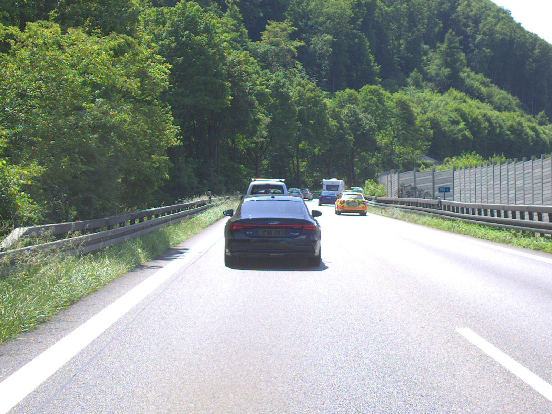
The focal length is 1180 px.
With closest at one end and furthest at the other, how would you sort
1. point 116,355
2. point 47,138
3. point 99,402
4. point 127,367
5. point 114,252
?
point 99,402
point 127,367
point 116,355
point 114,252
point 47,138

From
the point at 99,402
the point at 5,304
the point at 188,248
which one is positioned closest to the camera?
the point at 99,402

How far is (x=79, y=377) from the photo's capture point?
9.45 metres

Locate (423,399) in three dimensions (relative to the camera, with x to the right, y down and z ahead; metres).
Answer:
(1.06, 1.38, 8.53)

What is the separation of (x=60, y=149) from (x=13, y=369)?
45.4 ft

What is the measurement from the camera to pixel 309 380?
943cm

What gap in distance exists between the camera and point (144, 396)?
28.2ft

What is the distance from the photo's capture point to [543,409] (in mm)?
8304

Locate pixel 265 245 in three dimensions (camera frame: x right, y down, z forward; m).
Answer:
(-0.20, 0.71, 21.67)

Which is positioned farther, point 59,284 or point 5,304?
point 59,284

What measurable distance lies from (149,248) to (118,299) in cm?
808

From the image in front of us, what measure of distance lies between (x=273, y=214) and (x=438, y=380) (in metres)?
12.3

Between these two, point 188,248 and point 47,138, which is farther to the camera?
point 188,248

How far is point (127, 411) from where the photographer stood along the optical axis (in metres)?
8.06

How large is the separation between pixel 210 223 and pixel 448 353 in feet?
101

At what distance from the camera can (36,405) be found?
8.30 m

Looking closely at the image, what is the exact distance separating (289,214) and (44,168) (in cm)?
452

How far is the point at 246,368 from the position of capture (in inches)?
394

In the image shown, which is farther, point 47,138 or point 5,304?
point 47,138

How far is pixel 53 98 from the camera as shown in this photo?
23.3 metres

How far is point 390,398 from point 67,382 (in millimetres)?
2529

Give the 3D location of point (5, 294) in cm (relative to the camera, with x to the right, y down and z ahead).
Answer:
(-291, 93, 1276)

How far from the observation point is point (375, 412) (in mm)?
8167
